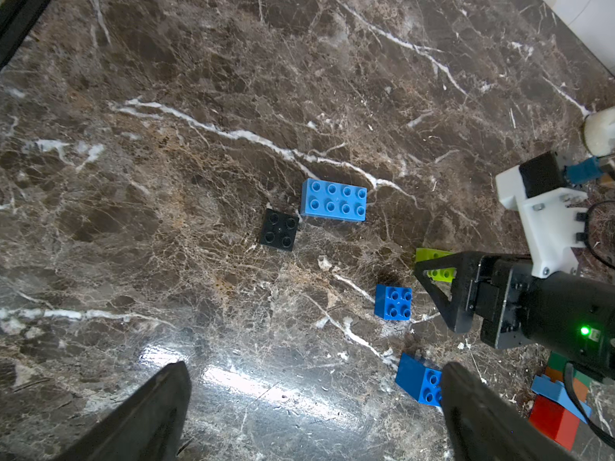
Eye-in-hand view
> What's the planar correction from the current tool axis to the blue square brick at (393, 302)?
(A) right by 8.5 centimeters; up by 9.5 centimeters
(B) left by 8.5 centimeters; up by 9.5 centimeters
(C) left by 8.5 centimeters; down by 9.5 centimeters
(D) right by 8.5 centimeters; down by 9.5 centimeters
(D) right by 8.5 centimeters; down by 9.5 centimeters
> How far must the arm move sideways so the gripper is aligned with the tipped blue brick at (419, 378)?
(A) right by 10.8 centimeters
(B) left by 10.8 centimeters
(A) right by 10.8 centimeters
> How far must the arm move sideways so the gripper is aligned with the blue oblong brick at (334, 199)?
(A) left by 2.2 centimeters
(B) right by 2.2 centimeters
(B) right by 2.2 centimeters
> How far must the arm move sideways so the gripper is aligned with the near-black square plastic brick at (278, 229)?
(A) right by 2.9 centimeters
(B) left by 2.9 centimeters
(B) left by 2.9 centimeters
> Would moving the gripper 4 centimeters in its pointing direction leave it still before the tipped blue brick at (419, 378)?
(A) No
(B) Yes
(B) Yes
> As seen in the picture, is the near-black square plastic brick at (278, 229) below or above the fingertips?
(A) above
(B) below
(A) above
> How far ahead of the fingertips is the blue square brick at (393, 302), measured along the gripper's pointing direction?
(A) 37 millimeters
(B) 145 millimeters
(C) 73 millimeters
(B) 145 millimeters
